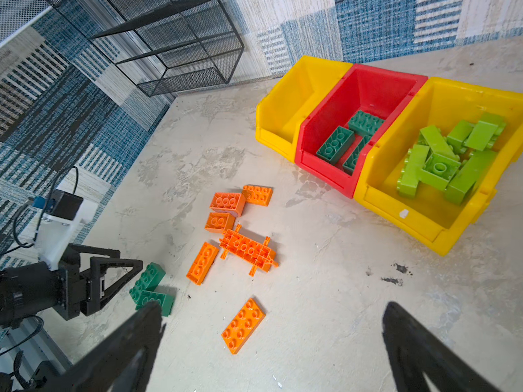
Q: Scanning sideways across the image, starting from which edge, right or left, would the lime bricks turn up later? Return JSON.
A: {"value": "left"}
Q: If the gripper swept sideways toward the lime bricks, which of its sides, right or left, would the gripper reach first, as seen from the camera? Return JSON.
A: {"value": "left"}
